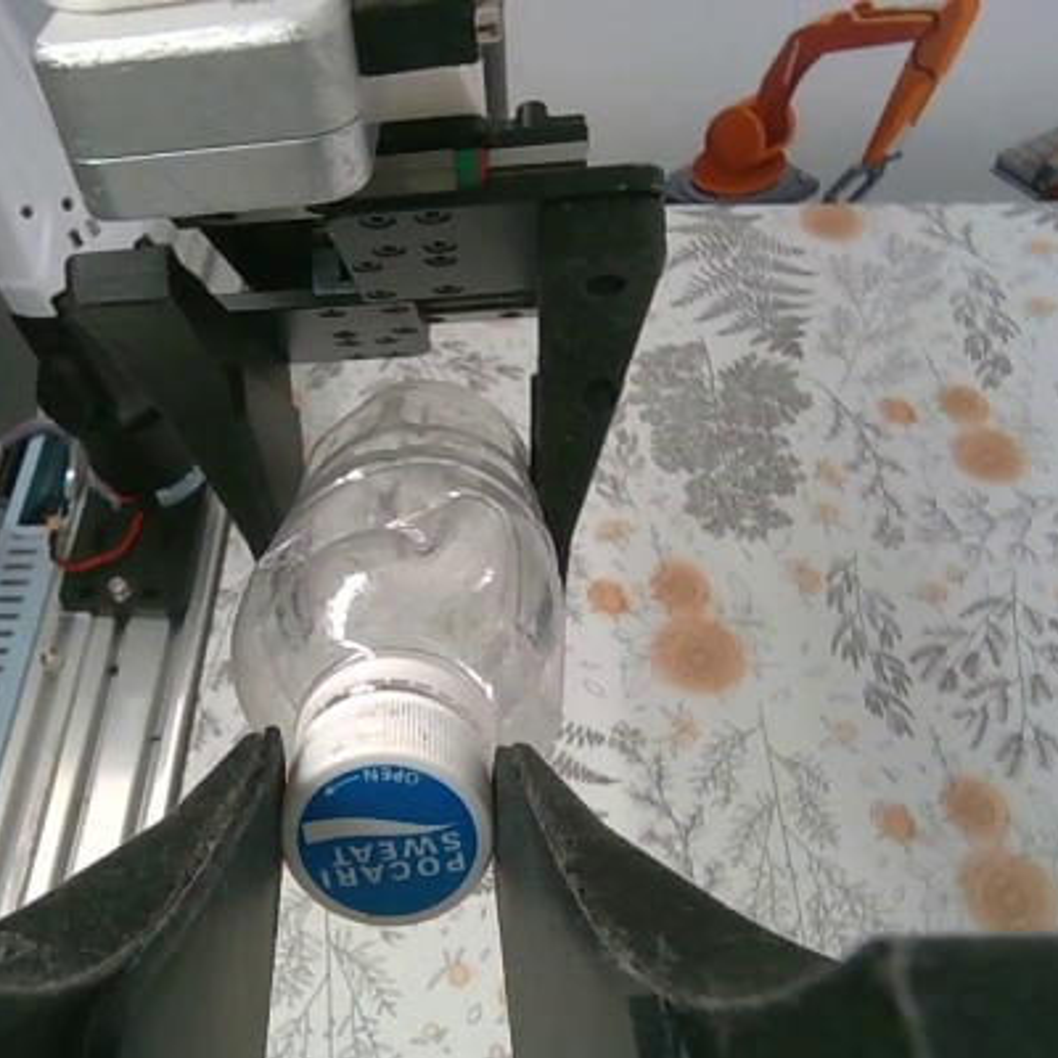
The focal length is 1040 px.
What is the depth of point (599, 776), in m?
0.497
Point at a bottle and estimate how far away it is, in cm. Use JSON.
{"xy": [400, 628], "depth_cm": 16.8}
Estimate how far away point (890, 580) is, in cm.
54.6
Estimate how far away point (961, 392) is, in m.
0.615
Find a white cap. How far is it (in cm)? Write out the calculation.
Pixel: (387, 794)
Endpoints: (385, 924), (391, 660)
Size in pixels = √((391 - 385)² + (924 - 660)²) = 264 px
Real size ≈ 3.7 cm
Depth = focal length · real size / size in pixels = 1040 · 3.7 / 264 = 14.6 cm
